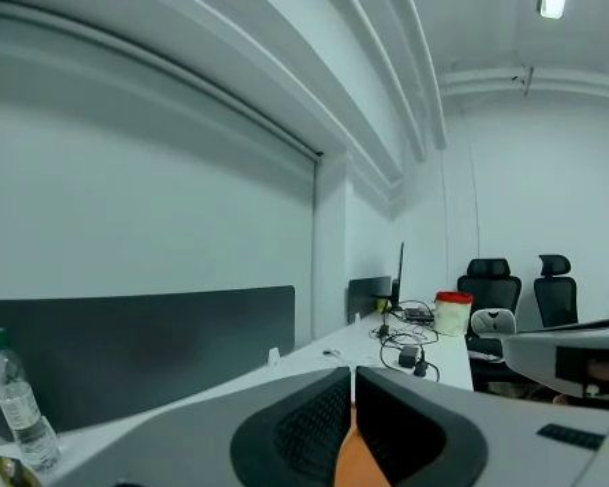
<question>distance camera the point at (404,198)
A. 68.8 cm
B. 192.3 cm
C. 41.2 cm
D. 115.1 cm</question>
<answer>B. 192.3 cm</answer>
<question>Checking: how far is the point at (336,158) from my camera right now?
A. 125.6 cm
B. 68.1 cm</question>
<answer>A. 125.6 cm</answer>
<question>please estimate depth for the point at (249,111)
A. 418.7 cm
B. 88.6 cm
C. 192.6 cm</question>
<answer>B. 88.6 cm</answer>
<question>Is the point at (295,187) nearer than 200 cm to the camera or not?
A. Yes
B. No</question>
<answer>A. Yes</answer>
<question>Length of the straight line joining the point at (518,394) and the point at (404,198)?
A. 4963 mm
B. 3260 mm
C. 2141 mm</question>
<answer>C. 2141 mm</answer>
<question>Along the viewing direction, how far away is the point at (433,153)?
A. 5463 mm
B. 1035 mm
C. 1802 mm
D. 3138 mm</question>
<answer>C. 1802 mm</answer>
